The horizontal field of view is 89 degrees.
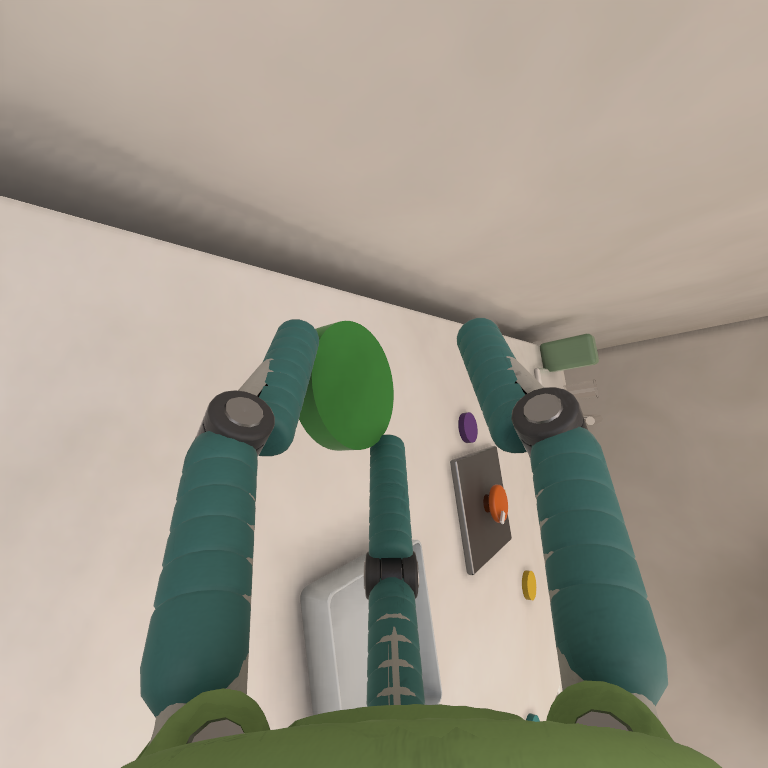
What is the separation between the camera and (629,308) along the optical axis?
1.01 m

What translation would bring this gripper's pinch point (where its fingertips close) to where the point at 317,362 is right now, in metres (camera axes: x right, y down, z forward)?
(-0.024, -0.011, -0.001)

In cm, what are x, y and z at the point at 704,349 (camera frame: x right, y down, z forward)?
(131.6, -14.2, 160.9)

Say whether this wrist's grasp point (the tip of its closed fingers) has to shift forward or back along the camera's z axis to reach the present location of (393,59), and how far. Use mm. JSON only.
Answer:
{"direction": "forward", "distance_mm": 95}

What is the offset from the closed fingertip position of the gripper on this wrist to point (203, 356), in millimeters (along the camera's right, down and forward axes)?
(-136, -25, 163)

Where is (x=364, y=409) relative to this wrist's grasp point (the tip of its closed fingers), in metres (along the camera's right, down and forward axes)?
(-0.009, 0.005, 0.017)

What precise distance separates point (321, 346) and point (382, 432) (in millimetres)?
44

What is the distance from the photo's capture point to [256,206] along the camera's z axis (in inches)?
13.69

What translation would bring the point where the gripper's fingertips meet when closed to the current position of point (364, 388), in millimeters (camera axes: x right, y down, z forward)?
(-9, -2, 19)

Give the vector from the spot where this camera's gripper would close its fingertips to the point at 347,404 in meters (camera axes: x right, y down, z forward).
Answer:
(-0.015, 0.003, 0.009)

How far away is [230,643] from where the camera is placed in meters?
0.05

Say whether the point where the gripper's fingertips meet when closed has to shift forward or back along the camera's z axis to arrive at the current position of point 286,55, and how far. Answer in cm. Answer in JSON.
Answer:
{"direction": "forward", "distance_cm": 8.4}

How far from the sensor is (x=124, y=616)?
0.746 ft

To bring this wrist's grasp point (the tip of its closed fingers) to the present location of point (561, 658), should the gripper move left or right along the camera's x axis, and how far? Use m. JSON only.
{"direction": "right", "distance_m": 0.024}

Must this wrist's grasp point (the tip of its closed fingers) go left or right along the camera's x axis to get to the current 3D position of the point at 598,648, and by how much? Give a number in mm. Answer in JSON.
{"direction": "right", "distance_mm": 27}

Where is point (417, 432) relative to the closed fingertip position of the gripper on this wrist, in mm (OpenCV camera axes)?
(42, 59, 379)

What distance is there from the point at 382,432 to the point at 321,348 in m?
0.04

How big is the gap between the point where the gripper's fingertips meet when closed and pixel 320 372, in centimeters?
2.4

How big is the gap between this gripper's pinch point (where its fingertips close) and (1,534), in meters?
0.21

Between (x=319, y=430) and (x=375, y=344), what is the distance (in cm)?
4.5
